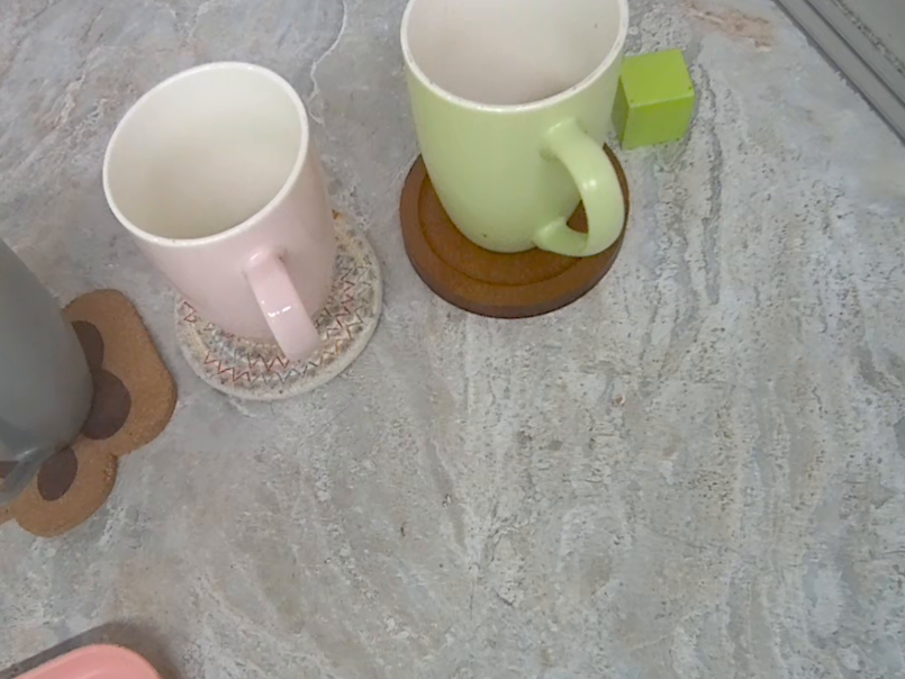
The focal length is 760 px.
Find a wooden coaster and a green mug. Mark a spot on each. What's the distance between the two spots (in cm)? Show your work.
Wooden coaster: pixel (486, 282), depth ≈ 35.4 cm
Green mug: pixel (516, 20), depth ≈ 31.9 cm
Gap across the image ≈ 10.1 cm
Depth gap = 35.4 - 31.9 = 3.5 cm
Distance = √(gap across the image² + depth gap²) = √(10.1² + 3.5²) = 10.7 cm
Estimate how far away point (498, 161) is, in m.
0.290
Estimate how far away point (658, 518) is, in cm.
30.7
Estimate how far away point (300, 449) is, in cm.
34.9
